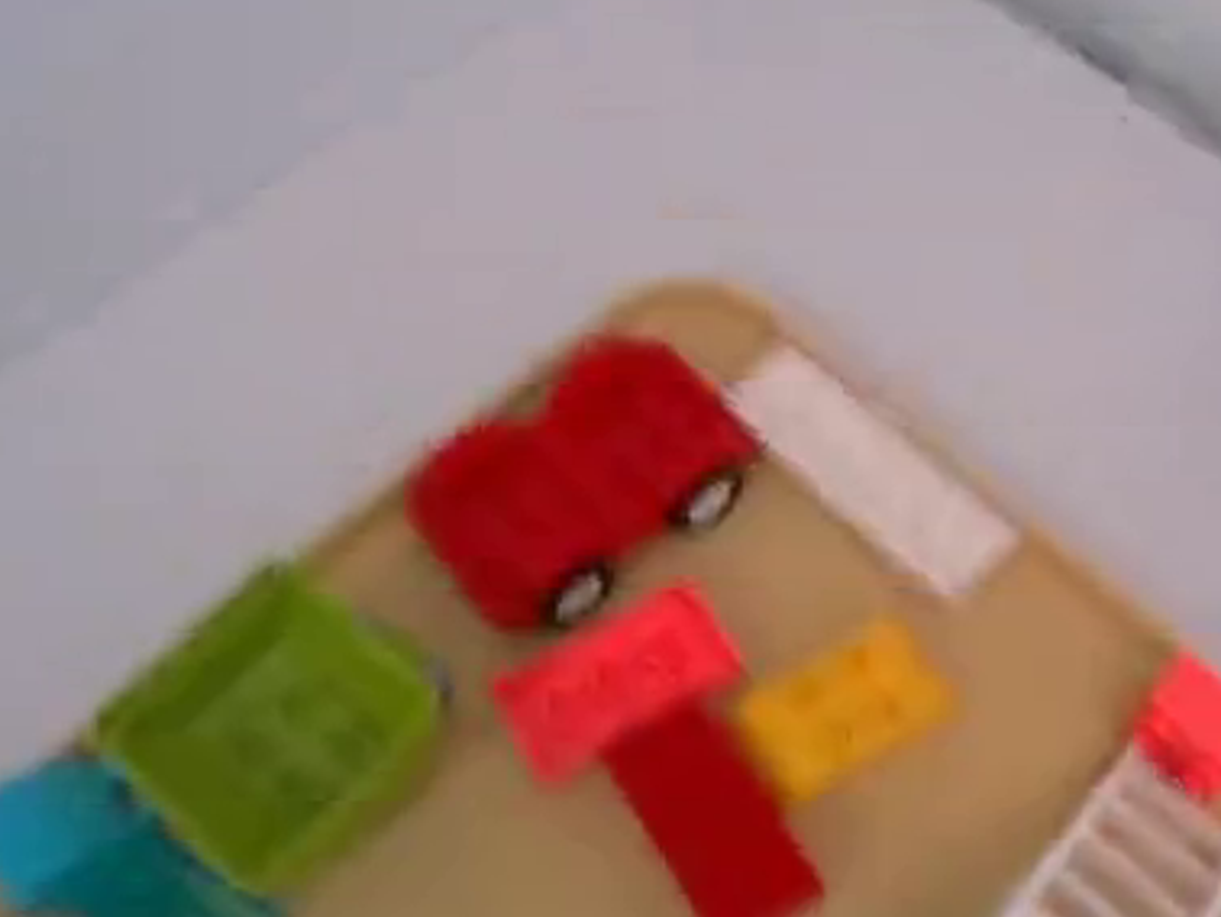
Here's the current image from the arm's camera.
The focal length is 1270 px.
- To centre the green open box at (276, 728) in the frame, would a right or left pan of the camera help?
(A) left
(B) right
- (A)
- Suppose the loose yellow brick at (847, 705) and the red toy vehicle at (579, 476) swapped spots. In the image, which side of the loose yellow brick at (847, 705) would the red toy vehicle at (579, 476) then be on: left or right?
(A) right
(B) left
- (A)
